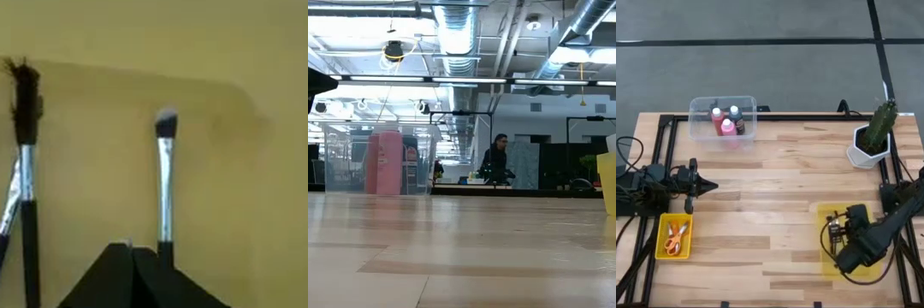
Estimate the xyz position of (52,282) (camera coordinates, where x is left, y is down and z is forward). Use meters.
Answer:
(0.040, 0.051, 0.188)

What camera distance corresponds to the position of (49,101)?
198mm

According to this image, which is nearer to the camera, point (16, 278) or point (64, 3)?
point (16, 278)

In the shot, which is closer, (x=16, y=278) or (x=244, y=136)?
(x=16, y=278)

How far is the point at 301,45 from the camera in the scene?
22.5cm

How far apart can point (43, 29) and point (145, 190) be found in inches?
3.07

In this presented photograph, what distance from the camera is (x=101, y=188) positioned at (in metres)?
0.198

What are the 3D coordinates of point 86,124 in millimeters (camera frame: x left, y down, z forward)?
(28, -12, 200)

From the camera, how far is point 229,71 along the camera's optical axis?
21.6cm

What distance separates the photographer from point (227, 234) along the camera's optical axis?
0.206 meters

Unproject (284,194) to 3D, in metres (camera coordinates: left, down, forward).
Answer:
(-0.053, 0.017, 0.214)

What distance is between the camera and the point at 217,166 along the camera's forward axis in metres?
0.209

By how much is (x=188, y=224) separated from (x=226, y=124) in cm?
4.5

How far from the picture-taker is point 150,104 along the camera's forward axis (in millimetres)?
207

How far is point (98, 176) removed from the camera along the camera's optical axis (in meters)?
0.198

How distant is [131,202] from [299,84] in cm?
8.8

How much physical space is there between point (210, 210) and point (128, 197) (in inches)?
1.35

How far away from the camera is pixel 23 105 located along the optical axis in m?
0.189

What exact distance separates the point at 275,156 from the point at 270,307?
6.2 cm

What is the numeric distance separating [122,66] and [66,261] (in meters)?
0.083
